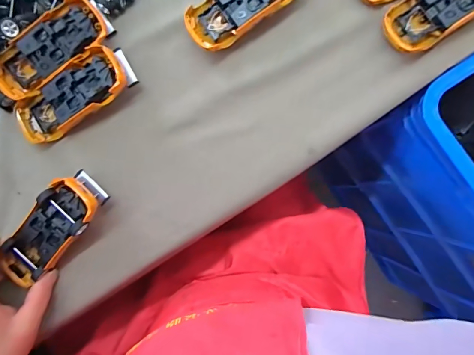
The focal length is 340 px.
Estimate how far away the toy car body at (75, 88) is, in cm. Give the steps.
Endpoints: (21, 131), (124, 56)
Actual size ≈ 13.6 cm
Apparent size = √((124 − 21)² + (131 − 56)²) = 127 px
Distance = focal length × actual size ÷ apparent size = 340 × 13.6 ÷ 127 = 36.4 cm
